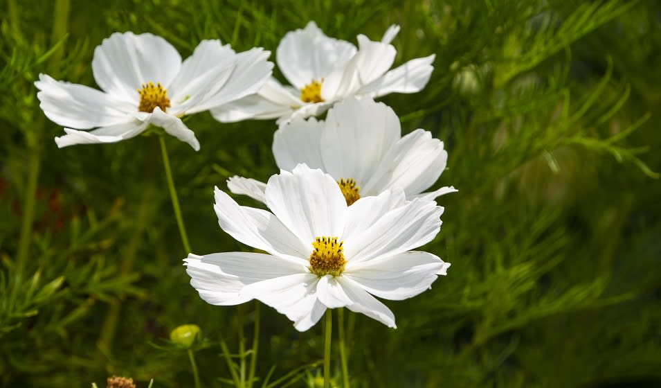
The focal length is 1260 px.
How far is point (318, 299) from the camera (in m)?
0.356
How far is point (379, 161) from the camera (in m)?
0.413
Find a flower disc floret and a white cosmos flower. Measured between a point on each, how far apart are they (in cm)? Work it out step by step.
Flower disc floret: pixel (327, 256), depth ≈ 37.1 cm
White cosmos flower: pixel (320, 250), depth ≈ 37.4 cm
Gap in the image plane ≈ 0.3 cm
Depth gap = 37.4 − 37.1 = 0.3 cm
Straight-line distance = √(gap in the image plane² + depth gap²) = √(0.3² + 0.3²) = 0.4 cm
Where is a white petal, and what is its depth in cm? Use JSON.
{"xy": [232, 274], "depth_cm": 36.4}
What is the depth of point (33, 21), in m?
0.546
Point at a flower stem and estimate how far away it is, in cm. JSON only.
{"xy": [174, 195], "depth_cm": 40.6}
